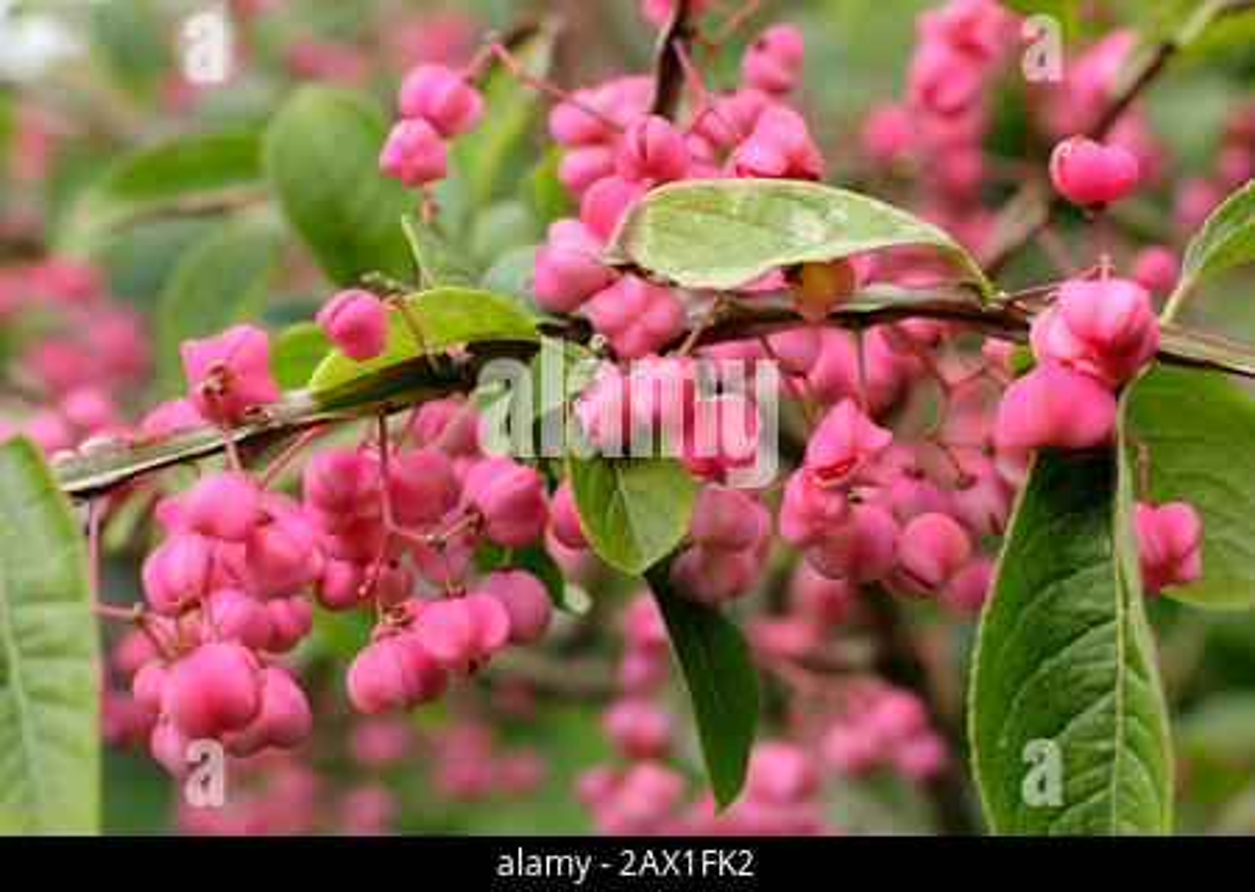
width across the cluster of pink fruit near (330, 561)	0.05 meters
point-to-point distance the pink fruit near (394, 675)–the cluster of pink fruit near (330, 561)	0.02 meters
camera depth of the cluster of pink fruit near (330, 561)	0.35 meters
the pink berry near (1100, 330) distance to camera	0.31 meters
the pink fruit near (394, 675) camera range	0.34 meters
